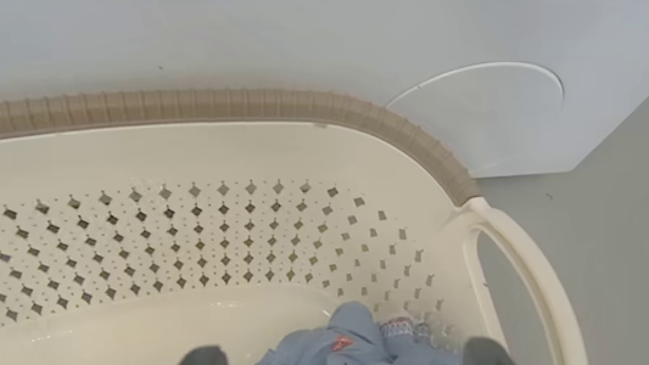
Between the spot at pixel (140, 321) and the spot at pixel (268, 35), which is nearer the lens?
Answer:
spot at pixel (268, 35)
Please tell me whether the spot at pixel (166, 32) or the spot at pixel (40, 231) is farther from the camera.
Answer:
spot at pixel (40, 231)
How far apart, point to point, are the spot at pixel (166, 32) and the spot at pixel (319, 33)? Give it in cm. Number only.
Answer:
5.4
Could you estimate how far the spot at pixel (319, 33) is from the camera? Give it in cm. Number only.
Answer:
22.7
Which is farther from the spot the photo was taken from, the spot at pixel (389, 6) or the spot at pixel (317, 106)?
Answer:
spot at pixel (317, 106)
Length of the straight line joining the spot at pixel (268, 35) and the spot at pixel (317, 106)? Give it in cm. Number only.
Answer:
4.1
Let me check the distance from the spot at pixel (140, 321) to the spot at pixel (40, 231). Give it in cm. Number only.
Answer:
8.6
